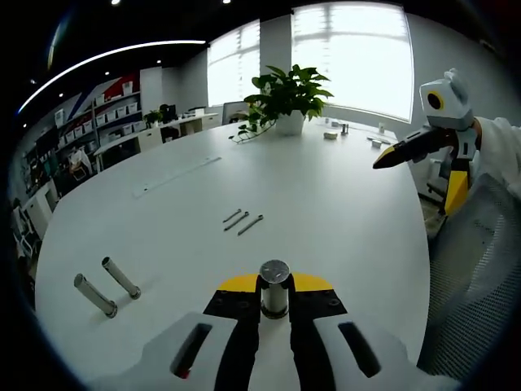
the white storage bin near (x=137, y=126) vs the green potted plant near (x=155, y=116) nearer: the green potted plant
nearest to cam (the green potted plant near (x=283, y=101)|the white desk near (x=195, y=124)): the green potted plant
